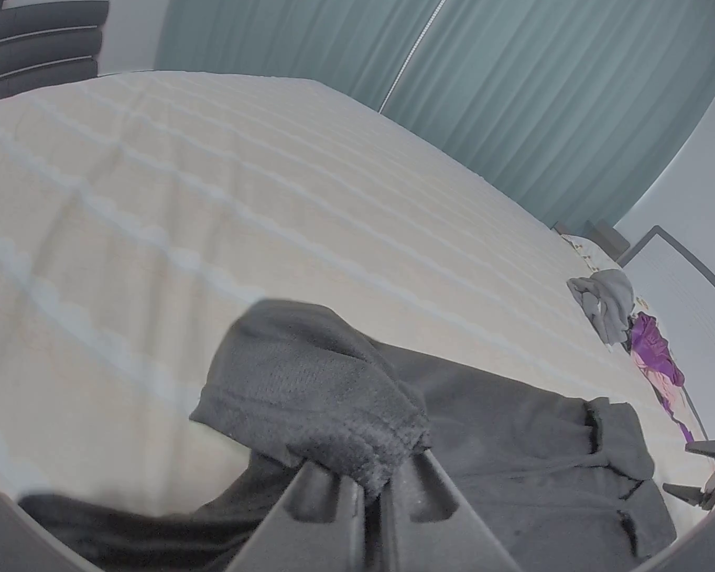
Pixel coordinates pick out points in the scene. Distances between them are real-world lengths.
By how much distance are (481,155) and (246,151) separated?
1.45 meters

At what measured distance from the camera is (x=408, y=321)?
0.23m

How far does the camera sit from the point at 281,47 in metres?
1.18

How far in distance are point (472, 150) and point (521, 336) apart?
54.81 inches

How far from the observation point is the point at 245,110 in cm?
39.6

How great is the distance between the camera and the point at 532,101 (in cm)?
108.5

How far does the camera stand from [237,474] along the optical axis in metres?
0.10

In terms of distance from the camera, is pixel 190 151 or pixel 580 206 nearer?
pixel 190 151

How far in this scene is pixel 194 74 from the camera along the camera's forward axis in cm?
46.3

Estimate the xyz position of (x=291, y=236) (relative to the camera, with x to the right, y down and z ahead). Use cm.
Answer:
(-5.7, -4.2, 23.0)

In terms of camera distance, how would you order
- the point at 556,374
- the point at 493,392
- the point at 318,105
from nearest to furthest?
the point at 493,392 < the point at 556,374 < the point at 318,105

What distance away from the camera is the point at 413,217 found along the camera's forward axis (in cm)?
38.0

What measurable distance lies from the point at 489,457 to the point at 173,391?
0.611ft

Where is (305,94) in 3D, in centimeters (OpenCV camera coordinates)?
(-16.7, -59.1, 72.7)

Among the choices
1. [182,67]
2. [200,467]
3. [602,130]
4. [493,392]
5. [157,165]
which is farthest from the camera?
[182,67]

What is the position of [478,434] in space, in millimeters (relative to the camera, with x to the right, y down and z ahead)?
(79, 99, 157)

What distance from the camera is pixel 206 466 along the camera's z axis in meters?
0.10

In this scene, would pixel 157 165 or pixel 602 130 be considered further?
pixel 602 130

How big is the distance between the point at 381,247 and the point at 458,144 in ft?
4.55

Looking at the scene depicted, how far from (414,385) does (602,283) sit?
659 mm

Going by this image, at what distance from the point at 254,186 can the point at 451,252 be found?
26.0 centimetres

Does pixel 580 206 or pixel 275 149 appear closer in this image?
pixel 275 149

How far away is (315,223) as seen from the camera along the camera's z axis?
0.854ft
